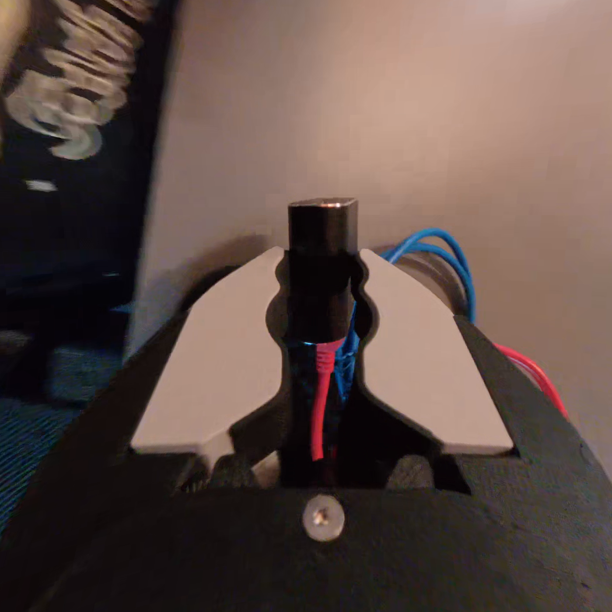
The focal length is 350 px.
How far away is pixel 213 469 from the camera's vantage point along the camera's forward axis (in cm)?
6.8

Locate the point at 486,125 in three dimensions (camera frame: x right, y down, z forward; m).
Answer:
(0.142, -0.143, 0.258)

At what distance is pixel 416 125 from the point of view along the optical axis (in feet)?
0.791

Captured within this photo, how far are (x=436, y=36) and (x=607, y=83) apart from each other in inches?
7.37

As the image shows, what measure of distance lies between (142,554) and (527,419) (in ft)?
0.221

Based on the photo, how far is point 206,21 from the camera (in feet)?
0.623

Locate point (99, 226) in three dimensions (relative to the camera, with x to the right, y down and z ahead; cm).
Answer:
(-13.1, -5.2, 22.8)

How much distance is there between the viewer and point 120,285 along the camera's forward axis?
0.265m

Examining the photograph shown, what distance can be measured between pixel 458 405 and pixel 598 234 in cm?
35.9

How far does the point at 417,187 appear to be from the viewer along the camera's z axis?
0.251 meters

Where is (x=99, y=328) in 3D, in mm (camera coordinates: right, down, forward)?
(-149, 15, 265)

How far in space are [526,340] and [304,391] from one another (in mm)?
217

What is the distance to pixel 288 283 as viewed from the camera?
0.126 m

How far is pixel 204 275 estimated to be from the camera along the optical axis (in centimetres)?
21.6

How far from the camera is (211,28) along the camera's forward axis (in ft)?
0.628

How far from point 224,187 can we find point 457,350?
0.176 metres

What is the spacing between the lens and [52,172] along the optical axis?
0.197m

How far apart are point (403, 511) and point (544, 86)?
1.162 ft
